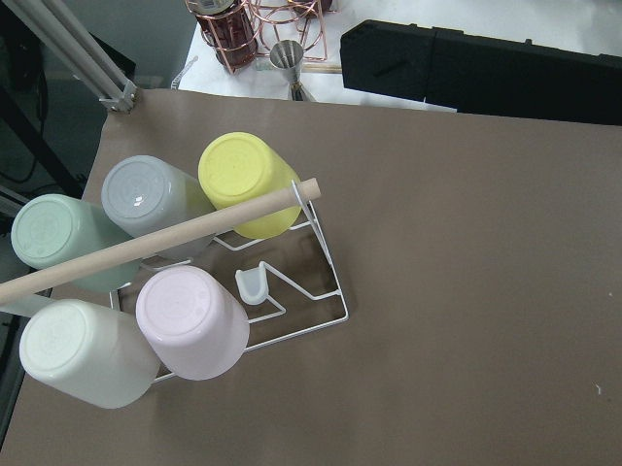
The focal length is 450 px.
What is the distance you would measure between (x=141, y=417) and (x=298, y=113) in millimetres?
356

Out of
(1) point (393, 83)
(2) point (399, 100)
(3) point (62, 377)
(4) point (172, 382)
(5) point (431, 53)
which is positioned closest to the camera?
(3) point (62, 377)

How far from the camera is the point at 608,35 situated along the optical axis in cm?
59.8

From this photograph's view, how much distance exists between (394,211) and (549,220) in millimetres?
149

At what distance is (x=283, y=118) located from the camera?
510 mm

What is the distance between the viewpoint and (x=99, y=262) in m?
0.295

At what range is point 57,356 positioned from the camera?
11.49 inches

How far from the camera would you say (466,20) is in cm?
63.5

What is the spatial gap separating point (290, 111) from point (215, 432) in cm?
34.4

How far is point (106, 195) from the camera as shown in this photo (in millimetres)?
322

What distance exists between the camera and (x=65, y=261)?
0.299 meters

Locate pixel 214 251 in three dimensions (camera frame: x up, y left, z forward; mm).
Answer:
(-17, 102, 473)

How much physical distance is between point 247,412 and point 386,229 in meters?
0.222

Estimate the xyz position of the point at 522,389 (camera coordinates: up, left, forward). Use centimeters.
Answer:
(-13.7, -18.7, 39.9)

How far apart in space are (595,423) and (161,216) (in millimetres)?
395

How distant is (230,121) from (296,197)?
0.858 ft

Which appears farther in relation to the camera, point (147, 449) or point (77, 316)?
point (147, 449)

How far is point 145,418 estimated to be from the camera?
434 millimetres

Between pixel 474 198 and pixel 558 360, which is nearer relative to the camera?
pixel 558 360

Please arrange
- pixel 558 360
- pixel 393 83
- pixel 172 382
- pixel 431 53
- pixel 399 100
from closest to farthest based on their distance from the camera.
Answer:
pixel 558 360, pixel 172 382, pixel 431 53, pixel 393 83, pixel 399 100

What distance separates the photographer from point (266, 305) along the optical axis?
44.9 cm

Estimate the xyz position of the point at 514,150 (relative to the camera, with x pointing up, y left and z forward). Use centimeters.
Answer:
(8.7, -20.9, 46.5)

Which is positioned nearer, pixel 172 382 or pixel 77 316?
pixel 77 316
